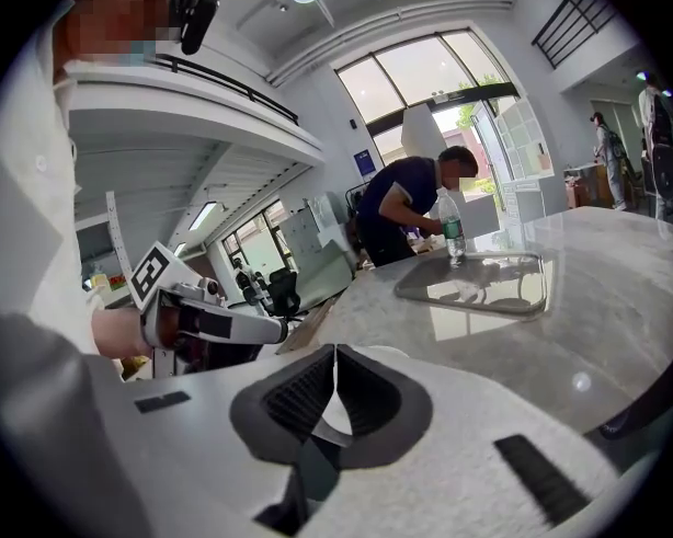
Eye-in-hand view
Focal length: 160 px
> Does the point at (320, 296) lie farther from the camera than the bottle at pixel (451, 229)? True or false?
true
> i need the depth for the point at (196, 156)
1.5 metres.
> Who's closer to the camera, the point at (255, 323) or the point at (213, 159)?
The point at (255, 323).
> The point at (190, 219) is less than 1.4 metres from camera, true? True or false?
false
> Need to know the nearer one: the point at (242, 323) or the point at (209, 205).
The point at (242, 323) sits closer.
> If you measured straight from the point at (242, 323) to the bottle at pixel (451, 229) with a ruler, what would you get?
approx 0.6 metres
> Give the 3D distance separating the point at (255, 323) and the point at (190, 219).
About 4.6 metres.
